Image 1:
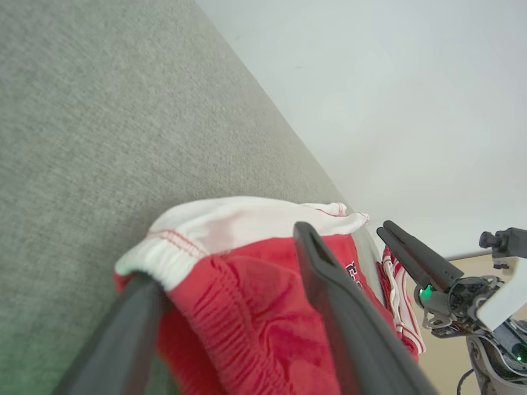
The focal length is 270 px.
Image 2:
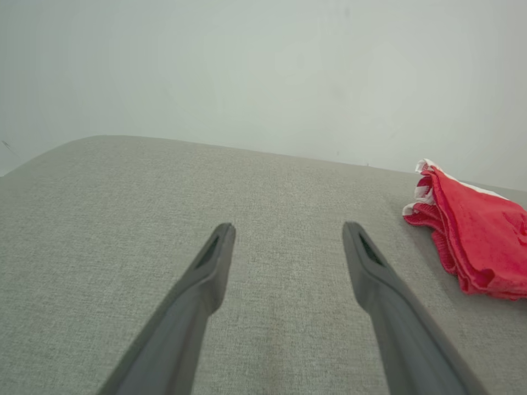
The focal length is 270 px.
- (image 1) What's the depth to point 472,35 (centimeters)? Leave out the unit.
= 49.3
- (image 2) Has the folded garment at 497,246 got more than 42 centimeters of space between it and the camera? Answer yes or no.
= no
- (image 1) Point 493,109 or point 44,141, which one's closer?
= point 44,141
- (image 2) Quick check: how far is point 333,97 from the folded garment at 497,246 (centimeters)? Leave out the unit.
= 50.6
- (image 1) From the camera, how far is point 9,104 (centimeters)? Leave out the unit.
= 6.9
